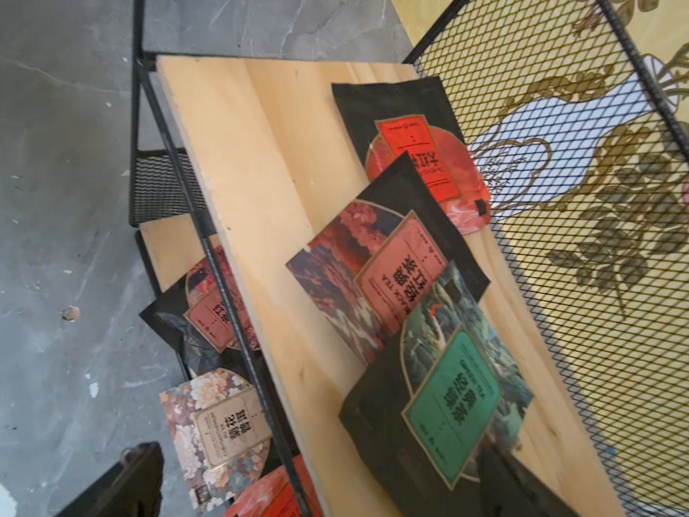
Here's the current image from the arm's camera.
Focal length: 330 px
**If you measured from the camera, would pixel x=303, y=15 or pixel x=449, y=53 be closer?**
Closer: pixel x=303, y=15

**If you measured from the camera, would pixel x=659, y=317 or the bright red bag at x=423, y=167 be closer?**
Closer: the bright red bag at x=423, y=167

**If you measured from the camera, would the dark red bag at x=372, y=282 or pixel x=432, y=111 be closer?**
Closer: the dark red bag at x=372, y=282

**If you measured from the camera, would pixel x=381, y=42 or the green tea bag at x=450, y=415 be closer?**
Closer: the green tea bag at x=450, y=415

